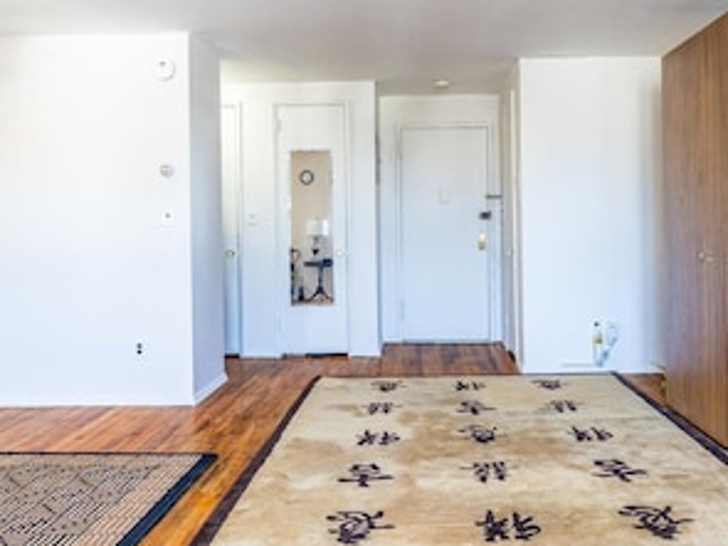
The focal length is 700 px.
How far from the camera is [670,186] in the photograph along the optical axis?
3.86m

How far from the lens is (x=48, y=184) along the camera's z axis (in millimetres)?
4658

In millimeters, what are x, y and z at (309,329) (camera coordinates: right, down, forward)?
(-455, 487, 6180)

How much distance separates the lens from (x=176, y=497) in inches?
120

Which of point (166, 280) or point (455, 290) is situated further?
point (455, 290)

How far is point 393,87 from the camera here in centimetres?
615

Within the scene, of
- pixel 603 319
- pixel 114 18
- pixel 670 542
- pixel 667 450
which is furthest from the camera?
pixel 603 319

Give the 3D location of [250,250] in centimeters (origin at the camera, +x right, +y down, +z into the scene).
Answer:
(-98, -21, 621)

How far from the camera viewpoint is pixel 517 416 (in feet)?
13.3

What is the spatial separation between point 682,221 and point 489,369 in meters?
2.12

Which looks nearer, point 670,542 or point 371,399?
point 670,542

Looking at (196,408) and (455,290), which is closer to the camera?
(196,408)

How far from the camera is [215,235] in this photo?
16.7ft

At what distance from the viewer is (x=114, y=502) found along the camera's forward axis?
9.94 ft

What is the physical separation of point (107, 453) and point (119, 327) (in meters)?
1.15

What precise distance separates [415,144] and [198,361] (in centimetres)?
304

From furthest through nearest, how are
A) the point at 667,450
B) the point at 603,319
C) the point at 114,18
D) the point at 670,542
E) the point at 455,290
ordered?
1. the point at 455,290
2. the point at 603,319
3. the point at 114,18
4. the point at 667,450
5. the point at 670,542

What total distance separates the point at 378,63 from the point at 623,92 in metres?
1.86

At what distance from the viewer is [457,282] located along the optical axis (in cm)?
660

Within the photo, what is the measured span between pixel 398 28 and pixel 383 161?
7.73 feet

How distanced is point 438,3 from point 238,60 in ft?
6.52

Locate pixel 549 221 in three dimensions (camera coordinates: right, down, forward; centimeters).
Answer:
(142, -40, 519)

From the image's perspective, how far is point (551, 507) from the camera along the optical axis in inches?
108
